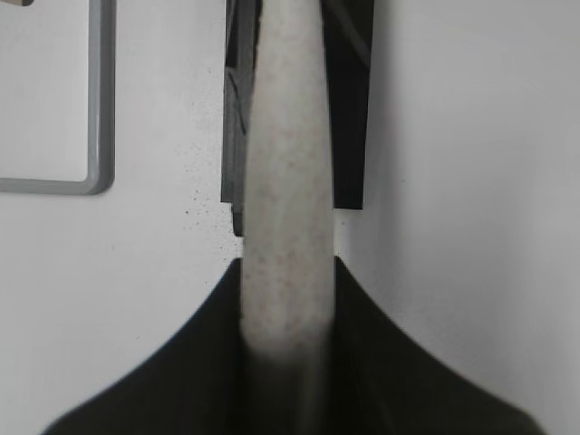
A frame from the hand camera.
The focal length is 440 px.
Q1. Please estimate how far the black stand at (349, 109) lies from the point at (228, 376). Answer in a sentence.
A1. The segment joining the black stand at (349, 109) and the point at (228, 376) has a length of 7.5 in.

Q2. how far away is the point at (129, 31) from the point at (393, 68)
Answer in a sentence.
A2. The point at (393, 68) and the point at (129, 31) sit about 5.7 in from each other.

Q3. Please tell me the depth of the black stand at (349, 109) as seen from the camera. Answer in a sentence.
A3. The camera is separated from the black stand at (349, 109) by 9.4 in.

